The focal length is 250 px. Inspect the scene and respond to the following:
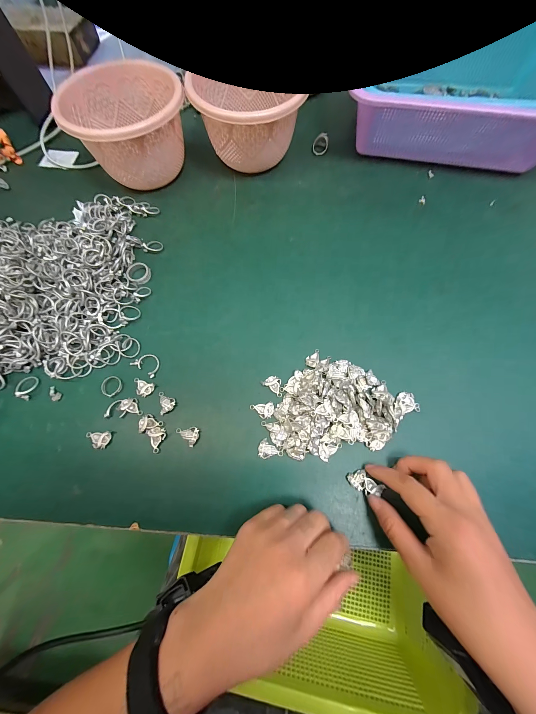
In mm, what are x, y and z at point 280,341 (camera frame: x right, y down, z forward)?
(14, -17, 277)

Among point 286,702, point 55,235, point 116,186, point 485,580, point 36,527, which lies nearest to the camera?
point 485,580

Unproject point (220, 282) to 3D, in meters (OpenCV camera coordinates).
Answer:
(-0.058, -0.091, 0.304)

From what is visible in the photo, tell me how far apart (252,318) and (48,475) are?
0.823 feet

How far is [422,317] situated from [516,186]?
10.80 inches

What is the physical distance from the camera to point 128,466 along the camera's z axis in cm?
23.4

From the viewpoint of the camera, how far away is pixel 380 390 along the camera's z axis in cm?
24.7

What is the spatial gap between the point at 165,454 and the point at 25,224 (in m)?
0.364

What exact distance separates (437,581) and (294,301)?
261 mm

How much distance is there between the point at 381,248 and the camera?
0.315 m

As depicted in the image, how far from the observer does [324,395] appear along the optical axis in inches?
9.39

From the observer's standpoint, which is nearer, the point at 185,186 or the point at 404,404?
the point at 404,404

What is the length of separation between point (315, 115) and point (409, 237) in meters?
0.293

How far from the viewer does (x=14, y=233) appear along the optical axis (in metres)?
0.314

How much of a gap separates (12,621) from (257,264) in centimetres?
130.9

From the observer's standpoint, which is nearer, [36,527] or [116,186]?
[116,186]

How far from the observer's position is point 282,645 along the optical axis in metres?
0.146

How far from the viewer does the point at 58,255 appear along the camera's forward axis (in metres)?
0.293

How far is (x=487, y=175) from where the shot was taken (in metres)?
0.359

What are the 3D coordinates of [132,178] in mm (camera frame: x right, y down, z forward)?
(-183, -240, 335)

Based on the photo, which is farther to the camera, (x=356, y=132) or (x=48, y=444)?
(x=356, y=132)

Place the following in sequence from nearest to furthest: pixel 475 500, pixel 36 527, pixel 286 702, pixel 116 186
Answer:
pixel 475 500, pixel 286 702, pixel 116 186, pixel 36 527

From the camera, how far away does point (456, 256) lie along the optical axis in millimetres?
309
